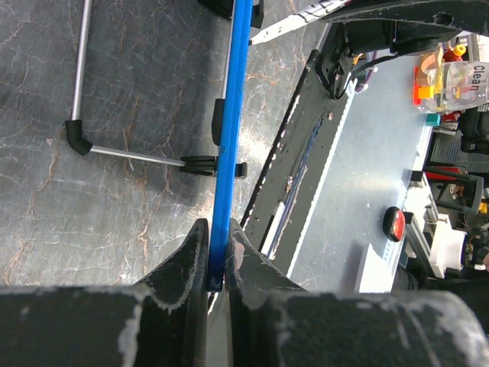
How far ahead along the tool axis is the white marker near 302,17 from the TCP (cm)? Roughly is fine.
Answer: 15 centimeters.
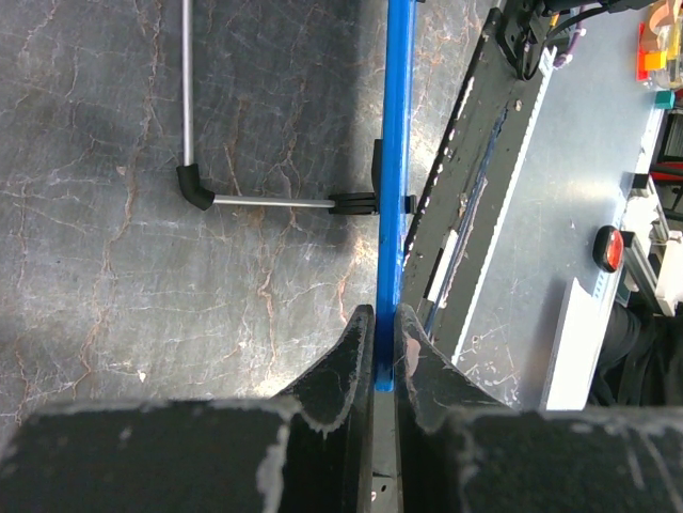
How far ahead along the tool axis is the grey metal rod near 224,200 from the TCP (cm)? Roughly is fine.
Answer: 11 centimeters.
